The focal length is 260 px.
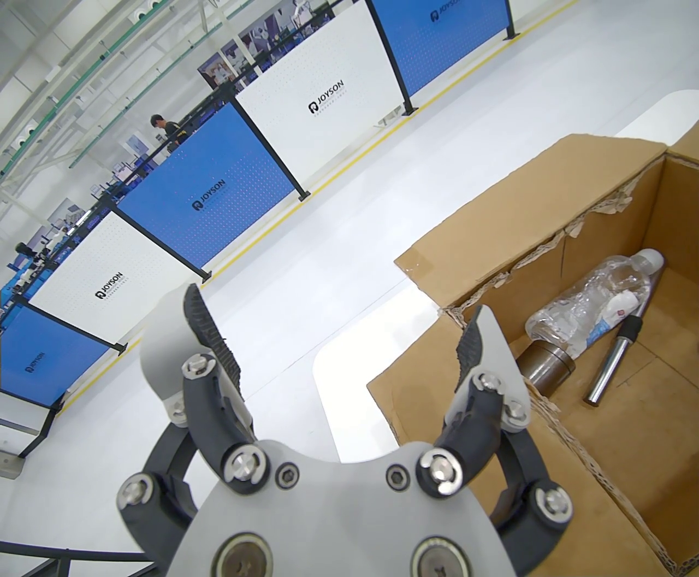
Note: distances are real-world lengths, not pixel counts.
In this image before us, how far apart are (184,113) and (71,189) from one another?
3.524 m

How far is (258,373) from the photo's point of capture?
5.076 feet

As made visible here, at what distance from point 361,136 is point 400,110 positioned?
0.513m

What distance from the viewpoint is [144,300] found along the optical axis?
110.78 inches

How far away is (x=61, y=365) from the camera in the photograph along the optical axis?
2860 mm

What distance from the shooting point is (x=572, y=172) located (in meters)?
0.282

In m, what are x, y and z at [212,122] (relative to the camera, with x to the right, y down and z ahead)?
(-1.090, -1.479, 2.175)

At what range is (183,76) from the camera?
20.394 ft

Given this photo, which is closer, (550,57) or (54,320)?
(550,57)

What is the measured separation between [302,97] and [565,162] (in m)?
2.641

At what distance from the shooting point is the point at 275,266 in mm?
2197

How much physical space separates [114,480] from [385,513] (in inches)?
96.73

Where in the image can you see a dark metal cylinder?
[546, 369]

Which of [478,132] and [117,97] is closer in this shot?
[478,132]

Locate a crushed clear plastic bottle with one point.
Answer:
[593,302]

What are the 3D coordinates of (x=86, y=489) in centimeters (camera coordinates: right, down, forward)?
(-184.8, 142.2, 170.8)

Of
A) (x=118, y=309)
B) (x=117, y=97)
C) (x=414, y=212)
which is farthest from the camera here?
(x=117, y=97)

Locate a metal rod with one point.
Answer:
(612,362)

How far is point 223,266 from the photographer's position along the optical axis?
278.4 centimetres

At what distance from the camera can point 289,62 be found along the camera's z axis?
2.123m
